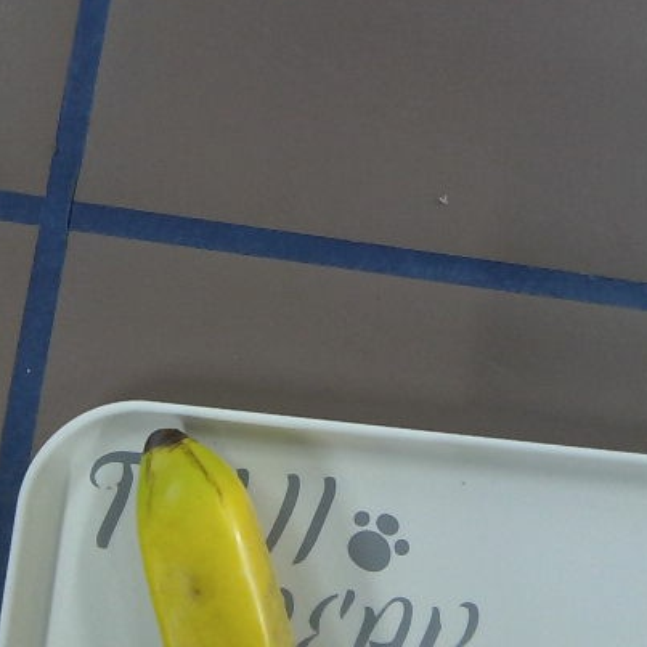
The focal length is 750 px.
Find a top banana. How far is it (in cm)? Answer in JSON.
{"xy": [215, 591], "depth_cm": 20.5}
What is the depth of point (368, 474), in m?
0.244
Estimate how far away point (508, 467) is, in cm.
24.7
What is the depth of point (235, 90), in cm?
25.5
